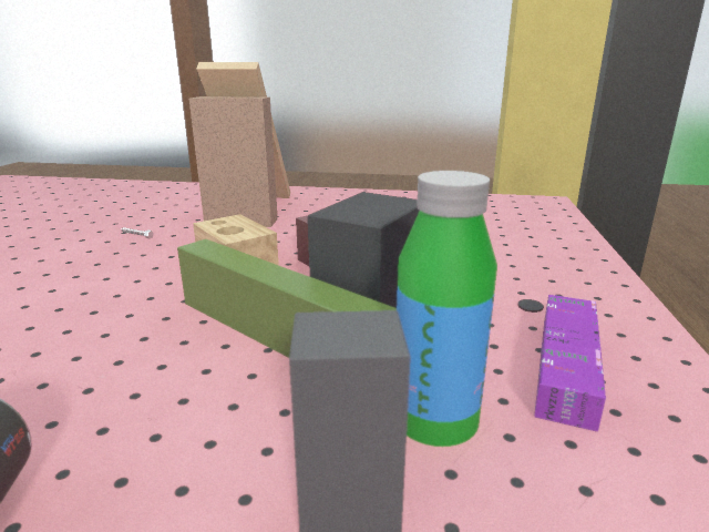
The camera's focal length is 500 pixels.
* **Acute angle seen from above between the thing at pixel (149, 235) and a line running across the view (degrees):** 24
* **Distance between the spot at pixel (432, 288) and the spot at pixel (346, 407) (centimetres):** 6.9
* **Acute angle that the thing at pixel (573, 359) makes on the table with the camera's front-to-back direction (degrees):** 22
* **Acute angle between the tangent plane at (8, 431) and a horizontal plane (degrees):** 70
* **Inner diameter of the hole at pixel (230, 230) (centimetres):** 2.4
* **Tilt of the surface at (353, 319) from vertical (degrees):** 90
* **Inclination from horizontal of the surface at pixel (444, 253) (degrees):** 70
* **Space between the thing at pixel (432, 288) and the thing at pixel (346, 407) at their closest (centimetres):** 2.9
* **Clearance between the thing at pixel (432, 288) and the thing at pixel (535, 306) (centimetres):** 12.3
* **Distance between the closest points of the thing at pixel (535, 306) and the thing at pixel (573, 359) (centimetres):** 1.4
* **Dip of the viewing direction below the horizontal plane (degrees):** 22
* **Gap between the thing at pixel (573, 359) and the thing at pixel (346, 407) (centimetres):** 8.8
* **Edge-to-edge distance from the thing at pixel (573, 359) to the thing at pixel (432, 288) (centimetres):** 2.9
